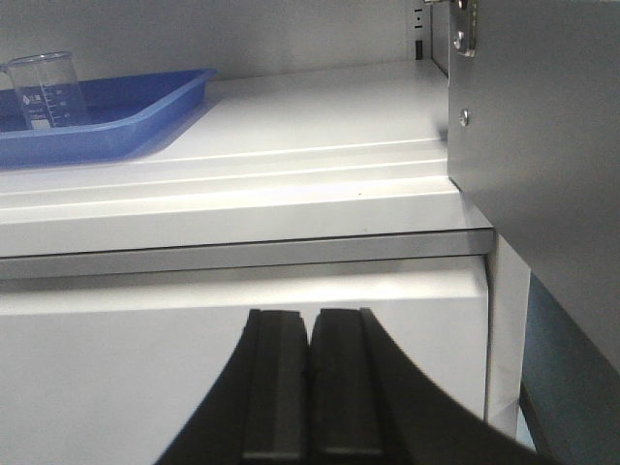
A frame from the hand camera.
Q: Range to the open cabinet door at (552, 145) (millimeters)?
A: 175 millimeters.
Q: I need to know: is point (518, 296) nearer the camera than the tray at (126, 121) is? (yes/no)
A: Yes.
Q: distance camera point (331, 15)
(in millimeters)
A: 639 millimeters.
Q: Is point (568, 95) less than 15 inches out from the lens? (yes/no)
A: Yes.
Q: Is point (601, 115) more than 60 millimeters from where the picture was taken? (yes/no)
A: Yes.
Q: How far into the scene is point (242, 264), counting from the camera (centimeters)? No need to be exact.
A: 31 centimeters.
